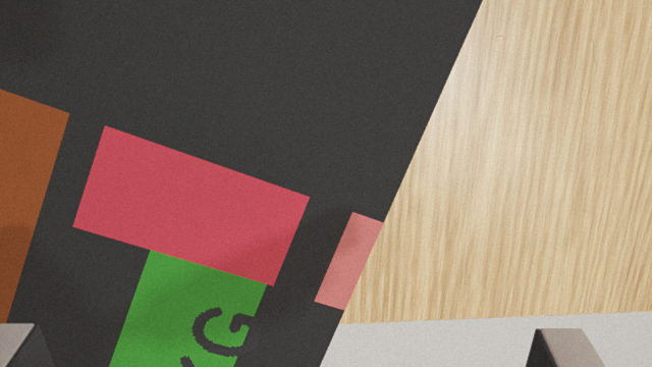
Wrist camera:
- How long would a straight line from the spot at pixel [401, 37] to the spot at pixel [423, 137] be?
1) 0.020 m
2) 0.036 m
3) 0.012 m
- 2) 0.036 m
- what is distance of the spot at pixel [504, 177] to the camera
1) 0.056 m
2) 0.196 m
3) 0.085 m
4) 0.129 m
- 2) 0.196 m
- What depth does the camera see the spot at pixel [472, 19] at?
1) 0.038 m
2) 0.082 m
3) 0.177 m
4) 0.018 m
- 3) 0.177 m
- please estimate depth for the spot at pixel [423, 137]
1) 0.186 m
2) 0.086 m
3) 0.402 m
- 1) 0.186 m
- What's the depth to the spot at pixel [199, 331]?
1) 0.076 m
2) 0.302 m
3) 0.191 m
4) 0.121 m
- 3) 0.191 m
